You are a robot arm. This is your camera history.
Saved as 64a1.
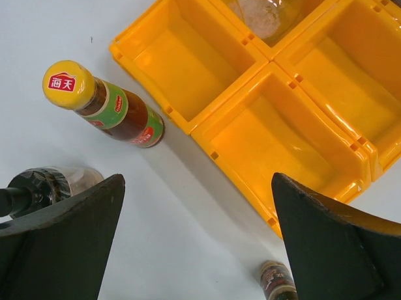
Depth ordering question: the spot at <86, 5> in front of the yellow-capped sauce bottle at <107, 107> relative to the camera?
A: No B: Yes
A: No
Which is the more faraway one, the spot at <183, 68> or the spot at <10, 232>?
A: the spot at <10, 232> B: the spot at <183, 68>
B: the spot at <183, 68>
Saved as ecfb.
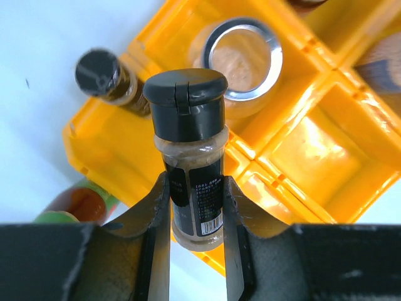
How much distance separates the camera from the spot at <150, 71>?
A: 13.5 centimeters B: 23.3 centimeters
B: 23.3 centimeters
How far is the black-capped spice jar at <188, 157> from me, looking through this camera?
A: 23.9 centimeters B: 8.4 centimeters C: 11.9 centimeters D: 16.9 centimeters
C: 11.9 centimeters
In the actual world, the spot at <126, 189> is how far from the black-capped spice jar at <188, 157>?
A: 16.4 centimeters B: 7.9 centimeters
A: 16.4 centimeters
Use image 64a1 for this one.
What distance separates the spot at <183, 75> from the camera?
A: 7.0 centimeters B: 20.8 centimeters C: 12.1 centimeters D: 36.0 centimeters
D: 36.0 centimeters
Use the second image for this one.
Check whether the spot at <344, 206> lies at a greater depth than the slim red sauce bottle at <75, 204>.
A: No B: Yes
B: Yes
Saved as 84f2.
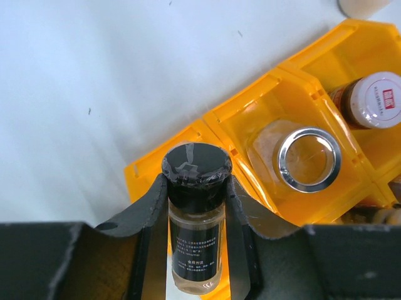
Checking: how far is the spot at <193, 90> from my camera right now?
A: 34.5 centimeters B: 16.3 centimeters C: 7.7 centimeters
A: 34.5 centimeters
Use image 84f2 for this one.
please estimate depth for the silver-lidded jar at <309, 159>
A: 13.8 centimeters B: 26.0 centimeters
B: 26.0 centimeters
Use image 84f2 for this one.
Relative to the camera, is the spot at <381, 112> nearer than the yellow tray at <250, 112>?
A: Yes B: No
A: Yes
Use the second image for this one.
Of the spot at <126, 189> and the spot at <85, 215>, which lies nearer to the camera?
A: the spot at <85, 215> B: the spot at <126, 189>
A: the spot at <85, 215>
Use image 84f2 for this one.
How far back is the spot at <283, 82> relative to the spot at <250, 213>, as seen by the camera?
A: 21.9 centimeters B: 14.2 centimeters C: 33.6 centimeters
A: 21.9 centimeters
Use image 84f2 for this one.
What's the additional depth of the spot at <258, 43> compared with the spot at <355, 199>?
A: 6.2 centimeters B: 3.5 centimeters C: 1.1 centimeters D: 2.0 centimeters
A: 6.2 centimeters
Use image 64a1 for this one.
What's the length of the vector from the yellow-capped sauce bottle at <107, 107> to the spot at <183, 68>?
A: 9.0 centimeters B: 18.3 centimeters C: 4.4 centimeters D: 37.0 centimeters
B: 18.3 centimeters
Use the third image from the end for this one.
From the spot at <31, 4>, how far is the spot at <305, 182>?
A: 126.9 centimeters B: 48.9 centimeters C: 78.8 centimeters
B: 48.9 centimeters
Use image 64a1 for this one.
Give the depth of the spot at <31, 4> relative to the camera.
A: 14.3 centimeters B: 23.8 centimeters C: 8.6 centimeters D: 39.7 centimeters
D: 39.7 centimeters
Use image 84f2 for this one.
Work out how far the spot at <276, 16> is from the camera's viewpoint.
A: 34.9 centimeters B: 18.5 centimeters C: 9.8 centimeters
A: 34.9 centimeters
